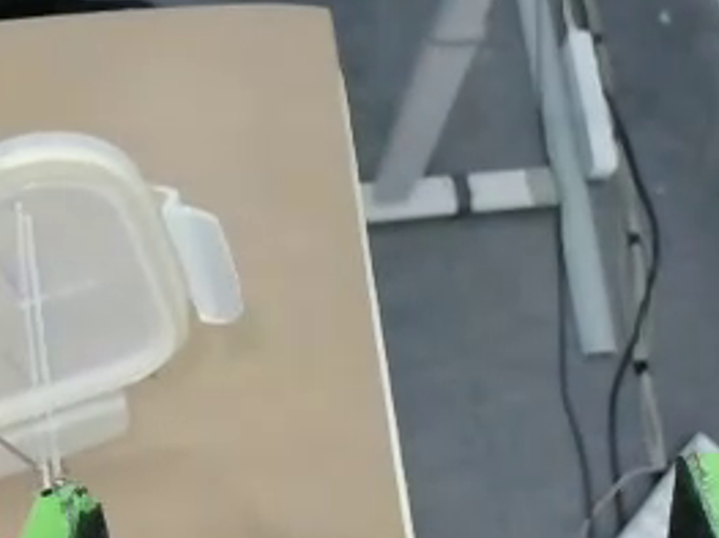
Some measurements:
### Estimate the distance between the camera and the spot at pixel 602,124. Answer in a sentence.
The scene depth at the spot at pixel 602,124 is 4.8 ft.

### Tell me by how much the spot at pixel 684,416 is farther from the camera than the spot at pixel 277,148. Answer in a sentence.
The range offset of the spot at pixel 684,416 beyond the spot at pixel 277,148 is 2.7 ft.

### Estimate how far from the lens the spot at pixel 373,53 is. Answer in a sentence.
The distance from the camera to the spot at pixel 373,53 is 4.9 ft.

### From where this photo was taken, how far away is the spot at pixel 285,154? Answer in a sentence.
The range from the camera to the spot at pixel 285,154 is 1.5 ft.

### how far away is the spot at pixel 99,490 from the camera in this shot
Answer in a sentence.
In this image, the depth of the spot at pixel 99,490 is roughly 1.3 ft.

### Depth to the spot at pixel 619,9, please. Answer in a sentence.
The scene depth at the spot at pixel 619,9 is 5.2 ft.

